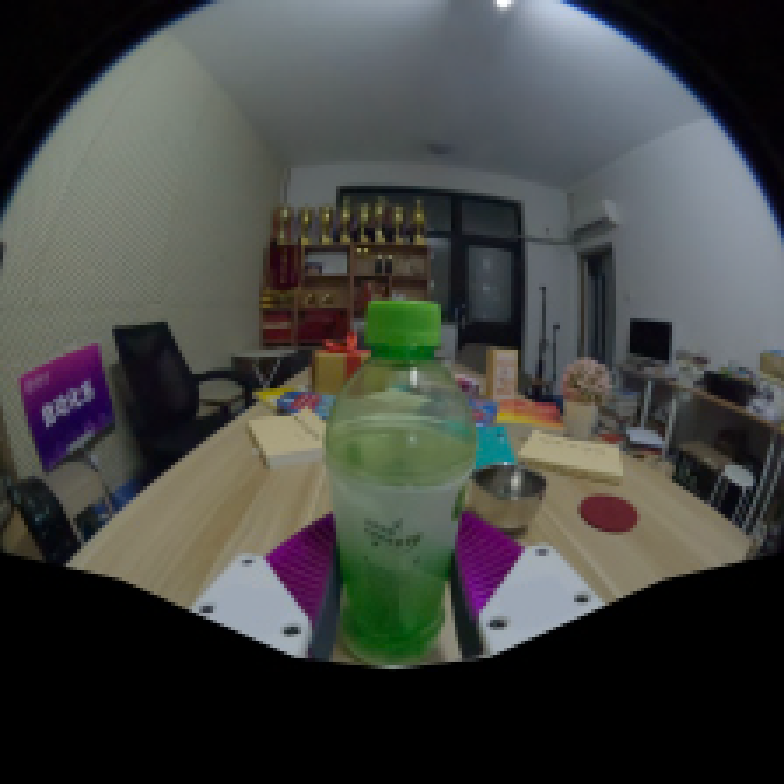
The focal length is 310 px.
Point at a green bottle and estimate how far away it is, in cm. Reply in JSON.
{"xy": [400, 435], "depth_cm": 8.7}
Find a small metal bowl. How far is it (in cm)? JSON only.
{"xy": [495, 505], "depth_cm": 26.3}
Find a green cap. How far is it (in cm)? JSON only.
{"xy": [390, 323], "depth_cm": 9.7}
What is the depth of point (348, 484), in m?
0.09
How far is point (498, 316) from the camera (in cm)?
347.6
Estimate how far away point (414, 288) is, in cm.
322.7
